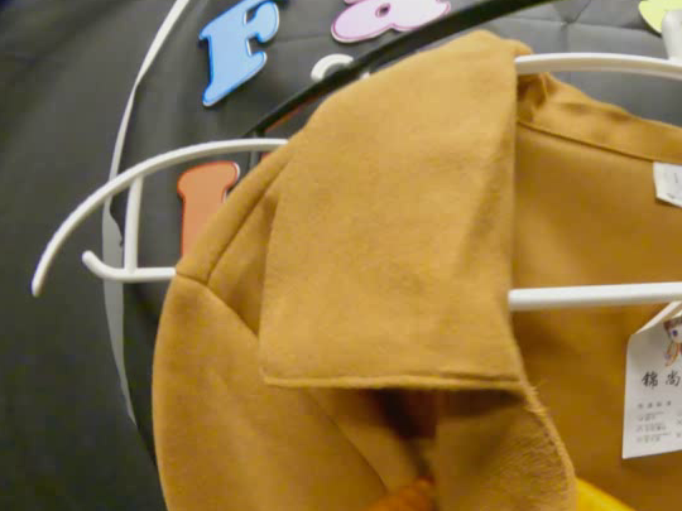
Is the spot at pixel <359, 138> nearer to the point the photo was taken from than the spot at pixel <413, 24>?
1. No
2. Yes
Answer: 2.
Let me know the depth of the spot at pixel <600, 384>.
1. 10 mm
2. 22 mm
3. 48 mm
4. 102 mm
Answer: 4.
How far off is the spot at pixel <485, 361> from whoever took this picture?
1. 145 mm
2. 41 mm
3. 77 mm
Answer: 3.
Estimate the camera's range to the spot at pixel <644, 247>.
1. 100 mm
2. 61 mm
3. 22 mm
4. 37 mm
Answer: 1.
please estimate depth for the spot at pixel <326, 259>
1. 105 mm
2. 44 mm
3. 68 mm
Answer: 1.
